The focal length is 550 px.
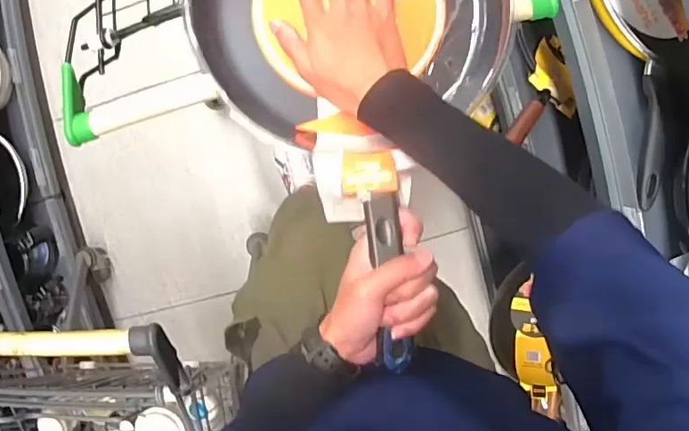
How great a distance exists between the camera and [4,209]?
3.982ft

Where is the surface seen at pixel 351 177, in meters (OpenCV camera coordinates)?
(0.006, -0.030, 0.438)

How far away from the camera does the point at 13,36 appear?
1.30 m

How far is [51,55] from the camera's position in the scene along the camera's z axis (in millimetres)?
1415

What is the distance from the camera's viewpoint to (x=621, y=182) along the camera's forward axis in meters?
0.64

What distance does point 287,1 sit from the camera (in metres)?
0.47

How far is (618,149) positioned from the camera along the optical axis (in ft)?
2.08

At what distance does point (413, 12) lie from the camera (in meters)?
0.49

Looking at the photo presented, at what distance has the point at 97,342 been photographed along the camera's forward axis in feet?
1.74

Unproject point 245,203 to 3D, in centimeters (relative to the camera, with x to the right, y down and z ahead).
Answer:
(-27.0, -3.2, 149.2)

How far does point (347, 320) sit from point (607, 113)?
0.44 m

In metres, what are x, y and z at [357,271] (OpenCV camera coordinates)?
(0.010, 0.045, 0.441)

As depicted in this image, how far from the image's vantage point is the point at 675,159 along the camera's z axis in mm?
661
